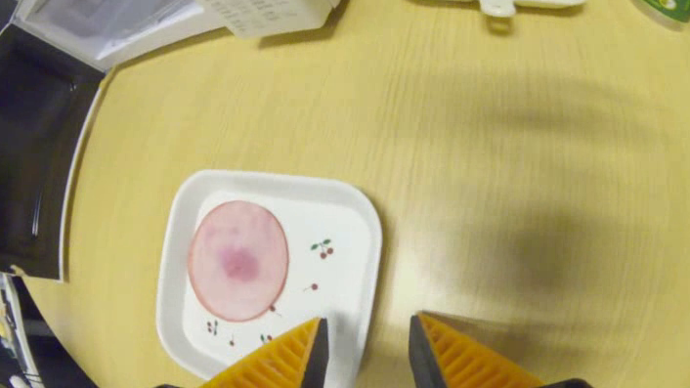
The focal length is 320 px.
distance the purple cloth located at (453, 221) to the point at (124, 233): not visible
depth order the point at (308, 198) vs the point at (109, 233) - farther: the point at (109, 233)
the white plate located at (352, 233) camera depth: 16.9 centimeters
